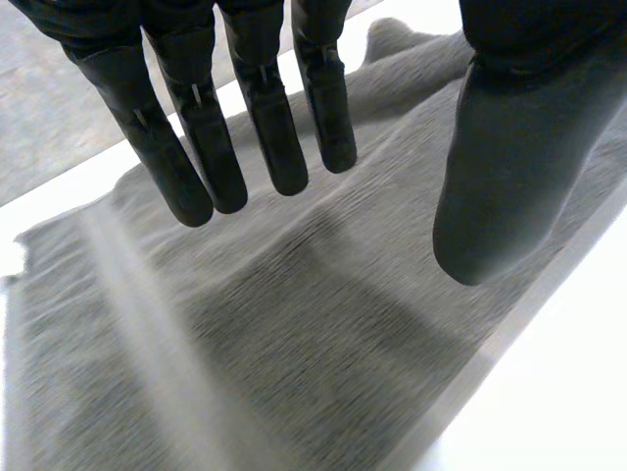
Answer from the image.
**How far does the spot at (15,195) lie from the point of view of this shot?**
22.3 in

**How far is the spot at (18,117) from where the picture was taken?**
21.2 in

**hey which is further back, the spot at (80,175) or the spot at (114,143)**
the spot at (114,143)

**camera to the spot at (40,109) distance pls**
21.6 in

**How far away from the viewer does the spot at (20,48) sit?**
20.1 in

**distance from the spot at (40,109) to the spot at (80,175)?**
4.8 in

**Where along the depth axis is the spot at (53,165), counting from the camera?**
22.9 in

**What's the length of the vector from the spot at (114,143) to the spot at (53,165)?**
3.6 in

